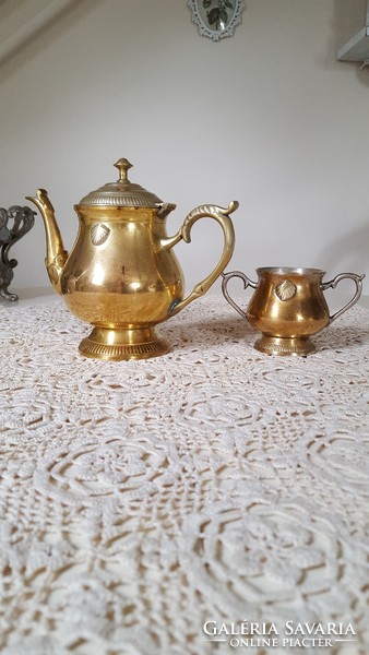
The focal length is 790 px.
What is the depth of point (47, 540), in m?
0.46
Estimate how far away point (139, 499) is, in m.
0.49
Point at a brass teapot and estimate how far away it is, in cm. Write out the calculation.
Location: (126, 265)
Endpoints: (117, 359), (130, 165)
Apparent span = √((130 − 117)² + (359 − 165)²) = 194 px
True span ≈ 18.2 cm
Distance = focal length × true span ÷ apparent span = 790 × 18.2 ÷ 194 = 74.1 cm
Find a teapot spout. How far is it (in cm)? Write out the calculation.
Location: (51, 239)
Endpoints: (42, 189), (60, 293)
Apparent span = √((60 − 42)² + (293 − 189)²) = 106 px
True span ≈ 10.6 cm
Distance = focal length × true span ÷ apparent span = 790 × 10.6 ÷ 106 = 79.0 cm
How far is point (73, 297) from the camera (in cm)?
74.0
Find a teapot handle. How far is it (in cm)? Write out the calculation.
Location: (187, 238)
Endpoints: (174, 314), (217, 206)
Apparent span = √((217 − 174)² + (314 − 206)²) = 116 px
True span ≈ 11.0 cm
Distance = focal length × true span ÷ apparent span = 790 × 11.0 ÷ 116 = 74.9 cm
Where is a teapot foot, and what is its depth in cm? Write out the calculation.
Location: (123, 344)
Endpoints: (80, 344), (168, 344)
Apparent span = 168 − 80 = 88 px
True span ≈ 8.4 cm
Distance = focal length × true span ÷ apparent span = 790 × 8.4 ÷ 88 = 75.4 cm
